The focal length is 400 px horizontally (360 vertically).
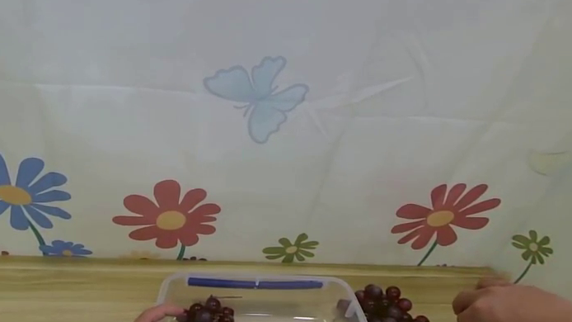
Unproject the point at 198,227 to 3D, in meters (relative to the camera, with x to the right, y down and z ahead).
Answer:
(-0.133, 0.111, 0.597)

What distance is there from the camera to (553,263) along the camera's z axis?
0.68 m

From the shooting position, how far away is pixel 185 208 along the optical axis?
1.846ft

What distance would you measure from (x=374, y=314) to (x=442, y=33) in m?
0.41

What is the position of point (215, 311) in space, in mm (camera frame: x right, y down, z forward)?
(-91, 214, 508)

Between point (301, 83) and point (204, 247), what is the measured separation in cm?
33.6

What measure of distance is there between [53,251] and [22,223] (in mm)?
79

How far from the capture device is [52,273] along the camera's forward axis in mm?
573

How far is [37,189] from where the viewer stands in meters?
0.50

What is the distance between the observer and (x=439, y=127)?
0.55m

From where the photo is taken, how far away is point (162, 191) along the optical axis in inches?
21.06

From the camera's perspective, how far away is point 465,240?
727 mm

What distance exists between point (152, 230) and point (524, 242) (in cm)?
62.8

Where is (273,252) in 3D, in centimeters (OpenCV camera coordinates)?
(-2.2, 17.0, 67.5)

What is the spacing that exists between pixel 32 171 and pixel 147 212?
15.6 cm

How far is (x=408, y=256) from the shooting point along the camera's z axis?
734 mm

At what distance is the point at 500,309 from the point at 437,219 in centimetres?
25.2

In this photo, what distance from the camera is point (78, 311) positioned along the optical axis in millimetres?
528
